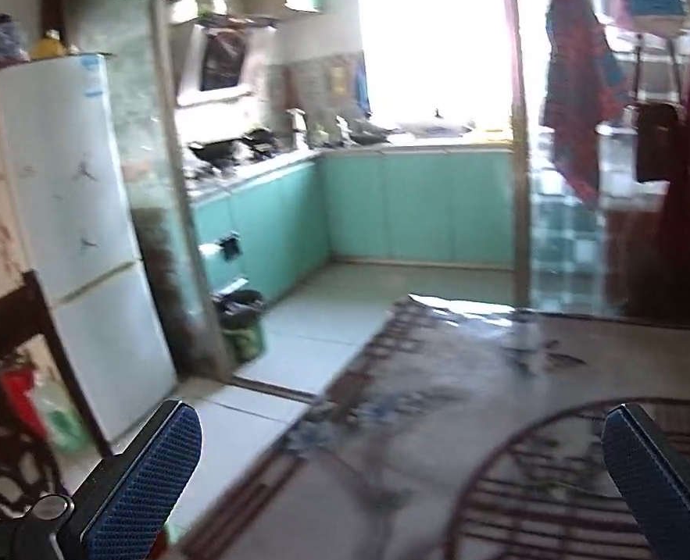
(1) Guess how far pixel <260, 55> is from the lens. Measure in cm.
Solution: 290.4
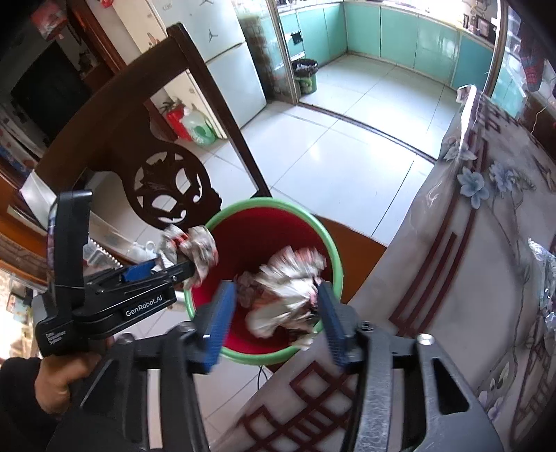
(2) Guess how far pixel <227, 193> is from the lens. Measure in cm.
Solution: 125.0
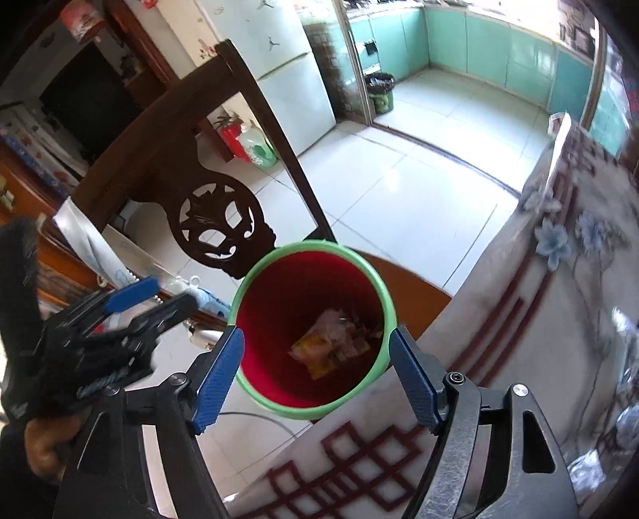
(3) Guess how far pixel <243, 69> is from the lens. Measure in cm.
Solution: 28.5
